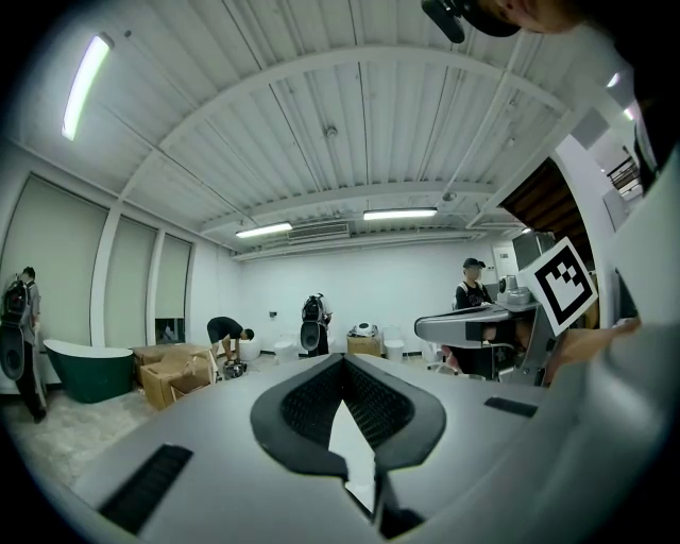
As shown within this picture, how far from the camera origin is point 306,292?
3.704 meters

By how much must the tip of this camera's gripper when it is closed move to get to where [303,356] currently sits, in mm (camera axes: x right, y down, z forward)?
(-858, 1918, 3357)

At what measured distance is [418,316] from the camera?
10.620 feet

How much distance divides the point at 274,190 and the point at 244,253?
7.398 feet

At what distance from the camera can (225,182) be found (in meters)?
1.808

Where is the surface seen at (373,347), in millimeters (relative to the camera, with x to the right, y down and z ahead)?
(575, 1283, 2548)

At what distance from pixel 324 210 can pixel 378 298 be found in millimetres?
2128

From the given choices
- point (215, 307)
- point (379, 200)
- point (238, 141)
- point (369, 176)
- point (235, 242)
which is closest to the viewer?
point (238, 141)

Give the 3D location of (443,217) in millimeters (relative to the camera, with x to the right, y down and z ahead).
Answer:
(2224, -1187, 2985)

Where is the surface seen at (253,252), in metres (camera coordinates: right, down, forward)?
(-2.117, -0.500, 3.653)

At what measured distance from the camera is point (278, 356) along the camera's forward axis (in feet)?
9.417

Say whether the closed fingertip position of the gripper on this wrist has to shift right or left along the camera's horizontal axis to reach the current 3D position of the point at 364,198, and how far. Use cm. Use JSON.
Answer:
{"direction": "right", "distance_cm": 36.4}

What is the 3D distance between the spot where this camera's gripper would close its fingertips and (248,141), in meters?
2.144

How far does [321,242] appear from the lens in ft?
10.982

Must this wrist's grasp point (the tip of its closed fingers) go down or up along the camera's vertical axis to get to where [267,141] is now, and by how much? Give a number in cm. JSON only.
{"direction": "up", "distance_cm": 147.1}

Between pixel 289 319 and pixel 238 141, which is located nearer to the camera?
pixel 238 141

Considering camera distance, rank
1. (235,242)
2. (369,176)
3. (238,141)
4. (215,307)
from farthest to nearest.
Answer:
1. (235,242)
2. (215,307)
3. (369,176)
4. (238,141)

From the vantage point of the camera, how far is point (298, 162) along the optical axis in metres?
1.712

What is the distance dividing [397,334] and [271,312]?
2.963 metres

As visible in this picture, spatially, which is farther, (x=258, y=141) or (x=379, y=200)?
(x=379, y=200)

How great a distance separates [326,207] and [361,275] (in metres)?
1.653

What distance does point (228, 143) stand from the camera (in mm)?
1260

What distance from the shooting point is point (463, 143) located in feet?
4.342

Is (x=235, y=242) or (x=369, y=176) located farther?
(x=235, y=242)

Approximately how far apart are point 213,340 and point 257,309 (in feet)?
5.346

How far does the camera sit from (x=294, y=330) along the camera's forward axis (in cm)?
360.2

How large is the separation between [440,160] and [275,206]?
2.515 meters
